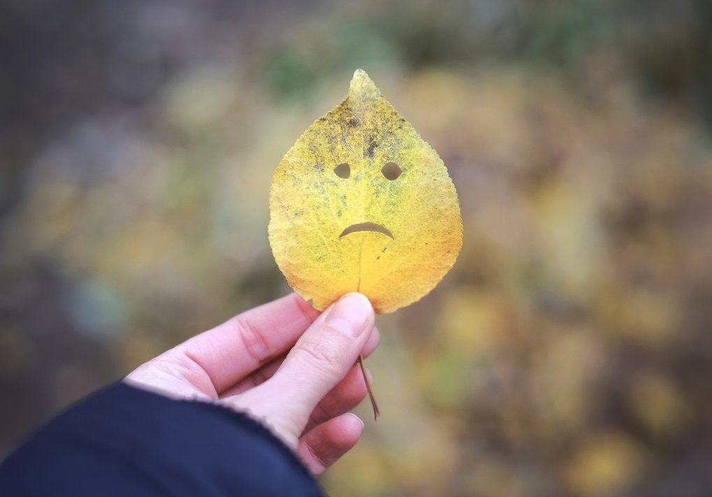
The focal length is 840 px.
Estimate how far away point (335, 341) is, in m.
0.330
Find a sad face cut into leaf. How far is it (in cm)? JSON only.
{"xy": [363, 206], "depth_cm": 32.9}
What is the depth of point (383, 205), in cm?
32.9
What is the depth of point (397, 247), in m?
0.337
